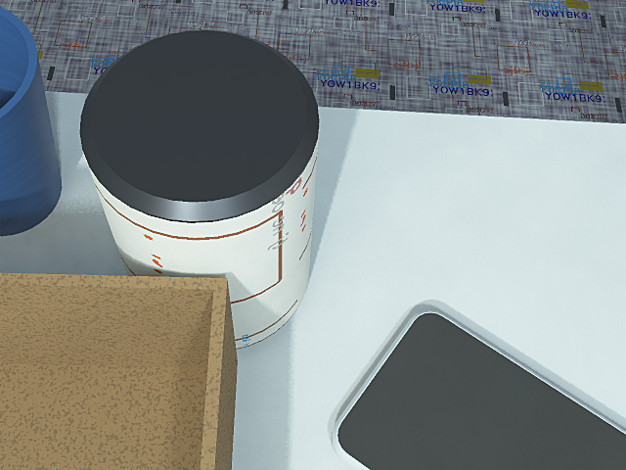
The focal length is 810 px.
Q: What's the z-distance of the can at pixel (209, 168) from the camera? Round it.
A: Roughly 0.24 m
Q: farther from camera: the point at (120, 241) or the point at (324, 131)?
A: The point at (324, 131)
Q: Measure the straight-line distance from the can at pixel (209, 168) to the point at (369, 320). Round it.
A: Roughly 0.12 m
